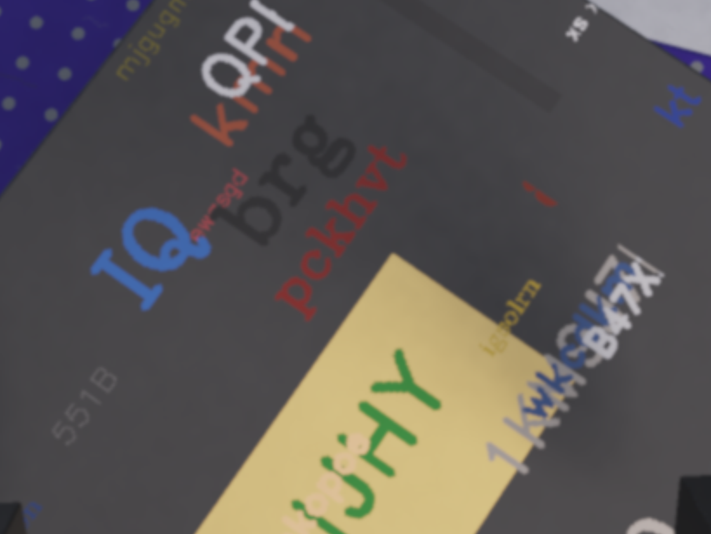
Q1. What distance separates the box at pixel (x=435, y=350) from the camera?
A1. 0.14 metres

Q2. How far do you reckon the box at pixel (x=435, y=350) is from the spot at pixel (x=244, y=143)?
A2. 0.04 metres

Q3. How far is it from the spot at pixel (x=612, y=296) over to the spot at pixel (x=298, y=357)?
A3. 0.05 metres

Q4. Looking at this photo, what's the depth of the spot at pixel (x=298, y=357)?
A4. 0.14 metres

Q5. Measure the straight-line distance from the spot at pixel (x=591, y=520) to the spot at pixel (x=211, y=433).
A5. 0.05 metres

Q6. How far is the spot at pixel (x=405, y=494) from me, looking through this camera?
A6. 0.13 metres

